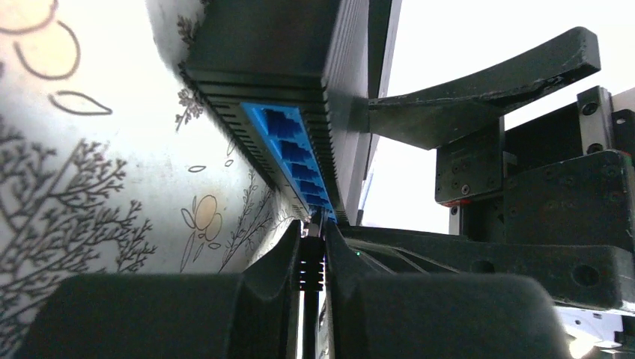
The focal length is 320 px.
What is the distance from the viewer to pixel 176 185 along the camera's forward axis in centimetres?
7.3

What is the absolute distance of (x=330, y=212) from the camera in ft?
0.48

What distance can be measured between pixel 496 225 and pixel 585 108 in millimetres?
72

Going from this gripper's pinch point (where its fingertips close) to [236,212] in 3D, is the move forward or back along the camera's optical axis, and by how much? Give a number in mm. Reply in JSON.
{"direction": "back", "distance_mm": 44}

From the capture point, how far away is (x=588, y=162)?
13.0cm

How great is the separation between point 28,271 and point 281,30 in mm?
56

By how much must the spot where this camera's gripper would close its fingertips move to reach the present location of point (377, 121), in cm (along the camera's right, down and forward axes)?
(3.7, -5.5, 4.2)

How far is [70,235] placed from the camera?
0.05 metres

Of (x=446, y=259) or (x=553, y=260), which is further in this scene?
(x=446, y=259)

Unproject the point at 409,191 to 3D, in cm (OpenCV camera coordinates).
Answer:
(21.8, 2.1, 77.9)

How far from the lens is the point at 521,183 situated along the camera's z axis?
0.510 feet

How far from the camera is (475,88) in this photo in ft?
0.53

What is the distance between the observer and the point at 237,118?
0.08m

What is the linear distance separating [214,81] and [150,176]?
23 mm

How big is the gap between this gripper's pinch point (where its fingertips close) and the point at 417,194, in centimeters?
67.3

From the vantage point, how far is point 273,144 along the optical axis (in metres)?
0.09

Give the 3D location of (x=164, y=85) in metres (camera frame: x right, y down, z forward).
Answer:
(-0.031, -0.019, 0.063)

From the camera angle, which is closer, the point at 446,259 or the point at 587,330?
the point at 446,259

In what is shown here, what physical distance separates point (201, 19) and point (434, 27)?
23.22 inches

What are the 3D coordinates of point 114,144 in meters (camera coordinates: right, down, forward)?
(-0.035, -0.007, 0.055)

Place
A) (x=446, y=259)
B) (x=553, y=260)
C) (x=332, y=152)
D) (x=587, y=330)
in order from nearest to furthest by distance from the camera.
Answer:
(x=332, y=152)
(x=553, y=260)
(x=446, y=259)
(x=587, y=330)

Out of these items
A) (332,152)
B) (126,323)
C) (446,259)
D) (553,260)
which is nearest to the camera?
(126,323)

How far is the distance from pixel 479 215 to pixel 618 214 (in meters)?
0.08

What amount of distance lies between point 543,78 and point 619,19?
53.7 cm

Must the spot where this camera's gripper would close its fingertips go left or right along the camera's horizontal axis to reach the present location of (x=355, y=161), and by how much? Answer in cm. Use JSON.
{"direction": "right", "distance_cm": 1.8}

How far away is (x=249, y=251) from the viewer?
0.405 feet

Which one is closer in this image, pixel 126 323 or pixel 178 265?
pixel 126 323
